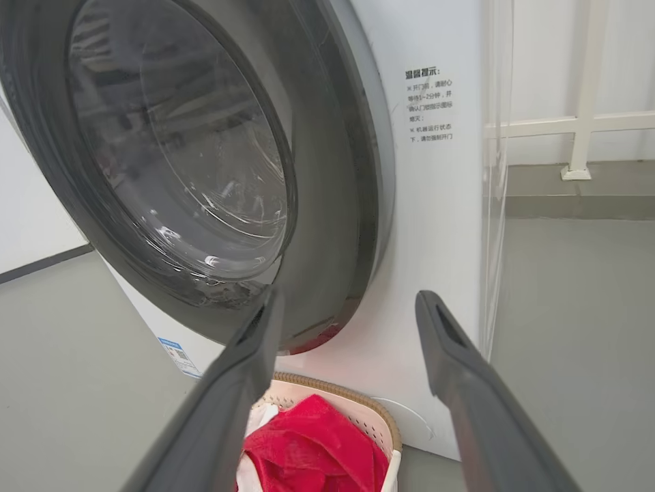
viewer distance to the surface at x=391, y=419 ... 0.400 m
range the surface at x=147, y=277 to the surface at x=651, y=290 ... 0.961 m
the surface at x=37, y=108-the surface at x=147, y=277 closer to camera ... the surface at x=37, y=108
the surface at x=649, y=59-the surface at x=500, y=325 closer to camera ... the surface at x=500, y=325
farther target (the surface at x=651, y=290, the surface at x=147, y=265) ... the surface at x=651, y=290
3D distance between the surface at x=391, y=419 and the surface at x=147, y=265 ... 0.399 m
